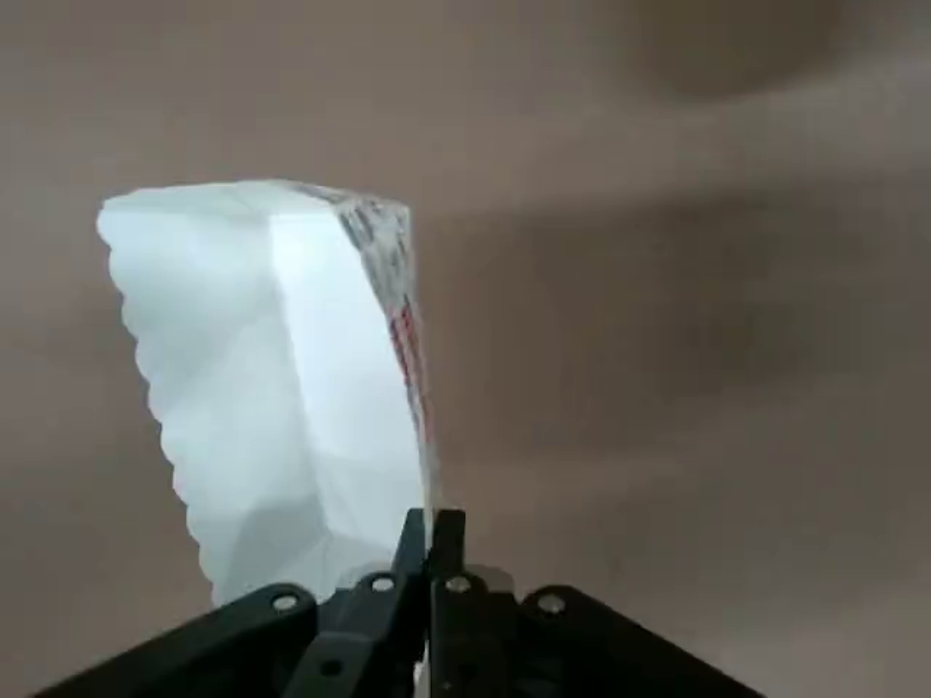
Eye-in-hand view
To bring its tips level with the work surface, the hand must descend 126 mm.
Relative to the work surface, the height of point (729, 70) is 0 mm.
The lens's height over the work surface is 264 mm.
